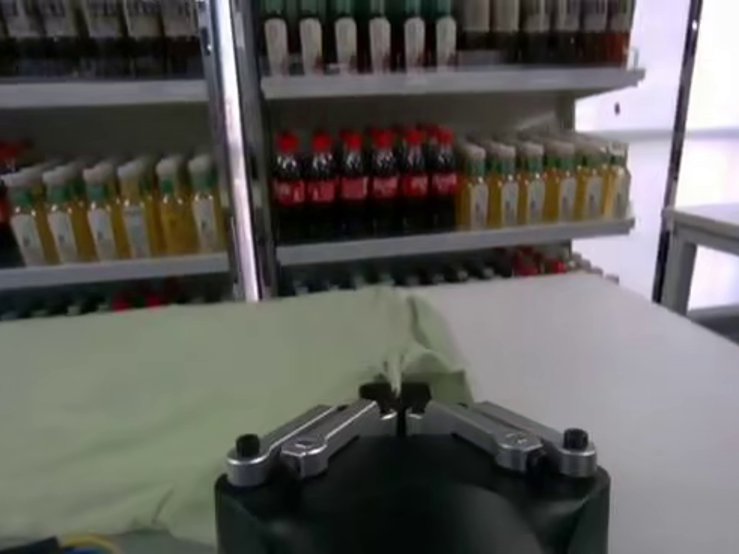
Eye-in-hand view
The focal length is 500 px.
Operator: Find which of the surface at (532, 241) and the surface at (506, 252) lies farther from the camera.
Robot: The surface at (506, 252).
Operator: Checking: how far is the surface at (276, 124) from my camera right now?
Robot: 1341 millimetres.
Operator: Please compare the surface at (652, 169) and the surface at (593, 26) and say which is nearer to the camera.
Robot: The surface at (593, 26).
Operator: Not the pixel distance, the real one: how far is the surface at (148, 217) from the surface at (652, 169)?
Robot: 1652 millimetres.
Operator: Give the depth of the surface at (262, 169) relative to the camera.
Robot: 1032 millimetres.
Operator: Work out how far the surface at (148, 217) is from the camera's viewpoint.
Robot: 1067 millimetres.
